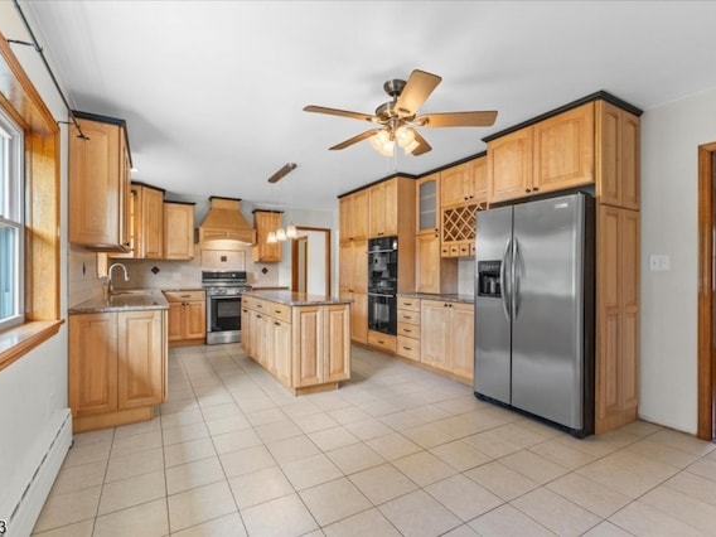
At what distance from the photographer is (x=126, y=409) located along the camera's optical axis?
107 inches

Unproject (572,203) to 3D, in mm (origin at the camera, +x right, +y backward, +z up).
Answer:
(1527, -2667, 464)

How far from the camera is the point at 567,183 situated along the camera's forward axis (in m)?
2.89

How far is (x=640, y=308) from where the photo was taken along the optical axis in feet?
10.0

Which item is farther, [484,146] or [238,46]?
[484,146]

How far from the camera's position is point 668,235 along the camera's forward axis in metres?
2.91

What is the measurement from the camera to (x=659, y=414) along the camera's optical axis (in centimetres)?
295

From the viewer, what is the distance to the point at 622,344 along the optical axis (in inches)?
115

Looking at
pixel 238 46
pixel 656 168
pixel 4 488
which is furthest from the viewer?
pixel 656 168

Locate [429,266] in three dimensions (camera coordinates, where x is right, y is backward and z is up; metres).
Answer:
(0.91, -4.77, 0.03)

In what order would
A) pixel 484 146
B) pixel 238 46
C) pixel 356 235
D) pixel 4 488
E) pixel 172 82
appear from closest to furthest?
1. pixel 4 488
2. pixel 238 46
3. pixel 172 82
4. pixel 484 146
5. pixel 356 235

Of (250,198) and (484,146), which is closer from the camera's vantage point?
(484,146)

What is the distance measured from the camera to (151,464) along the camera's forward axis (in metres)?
2.19

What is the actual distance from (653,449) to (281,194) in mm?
5427

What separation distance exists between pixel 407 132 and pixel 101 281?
4088 millimetres

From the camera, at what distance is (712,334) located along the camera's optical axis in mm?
2766

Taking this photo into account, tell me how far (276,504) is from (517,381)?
6.91 ft

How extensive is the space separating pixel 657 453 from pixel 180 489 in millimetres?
3001

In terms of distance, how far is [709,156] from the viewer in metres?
2.75

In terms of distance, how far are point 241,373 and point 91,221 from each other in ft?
7.45

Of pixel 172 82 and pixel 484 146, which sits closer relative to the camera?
pixel 172 82

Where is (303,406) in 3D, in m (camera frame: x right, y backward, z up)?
(-0.49, -3.18, -1.21)

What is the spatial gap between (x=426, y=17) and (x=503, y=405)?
2938mm
